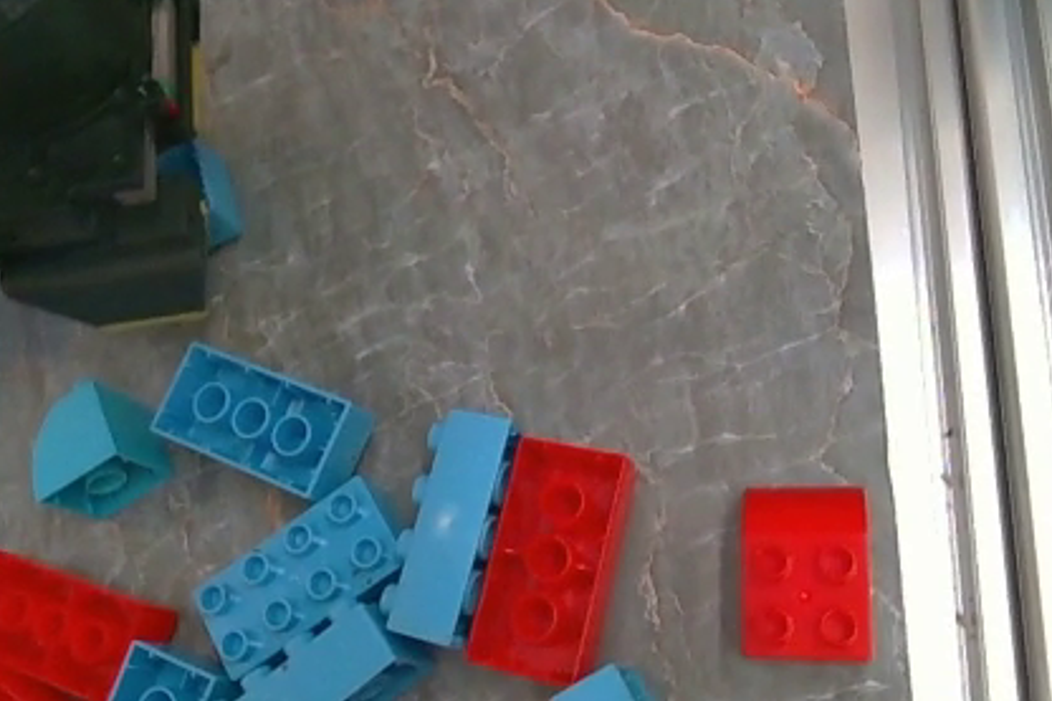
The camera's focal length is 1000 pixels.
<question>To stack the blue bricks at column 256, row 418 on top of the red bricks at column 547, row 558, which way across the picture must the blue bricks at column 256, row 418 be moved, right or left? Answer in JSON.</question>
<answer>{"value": "right"}</answer>
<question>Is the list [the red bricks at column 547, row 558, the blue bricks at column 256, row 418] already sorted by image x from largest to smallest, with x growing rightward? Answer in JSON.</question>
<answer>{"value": "yes"}</answer>
